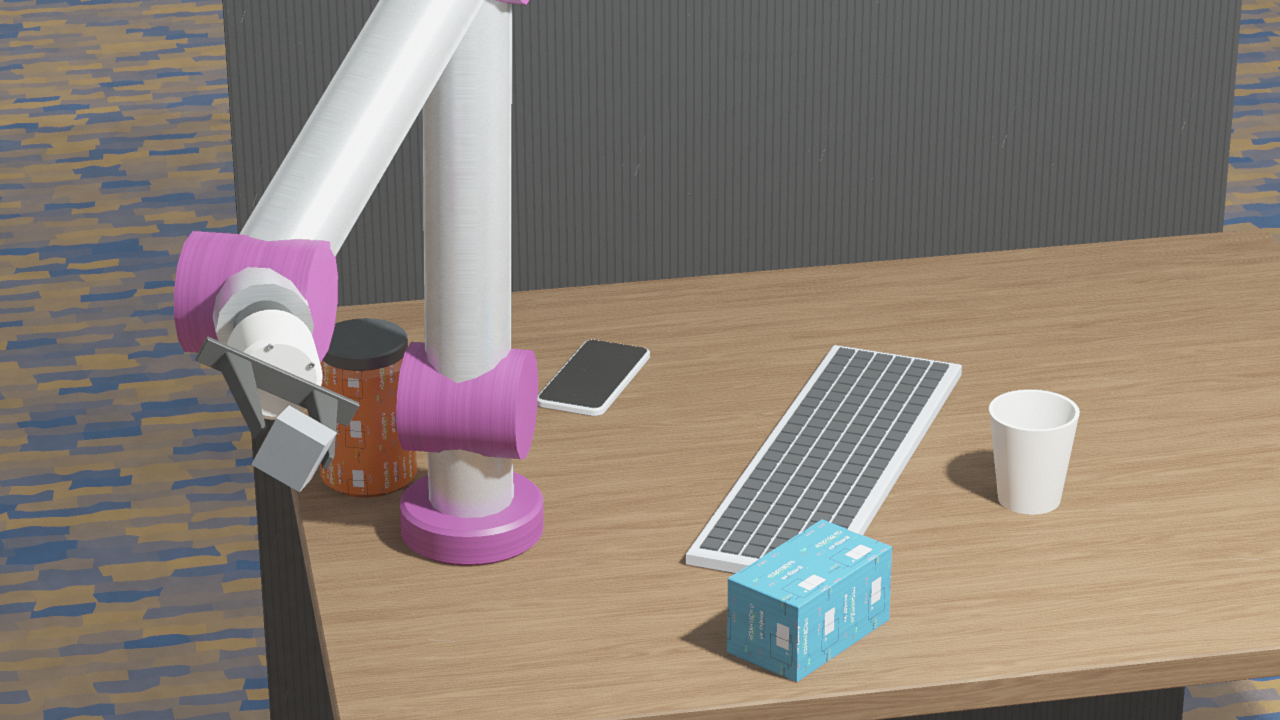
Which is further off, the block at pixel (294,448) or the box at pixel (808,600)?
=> The box, I'd say.
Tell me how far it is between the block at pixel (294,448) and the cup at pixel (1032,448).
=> About 0.85 metres, straight-line.
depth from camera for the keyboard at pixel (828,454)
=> 2.93 metres.
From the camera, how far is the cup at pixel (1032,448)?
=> About 2.81 metres.
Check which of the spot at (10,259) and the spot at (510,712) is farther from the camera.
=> The farther one is the spot at (10,259).
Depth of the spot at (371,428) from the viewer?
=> The depth is 2.85 metres.
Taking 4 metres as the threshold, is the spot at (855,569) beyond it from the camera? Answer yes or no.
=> no
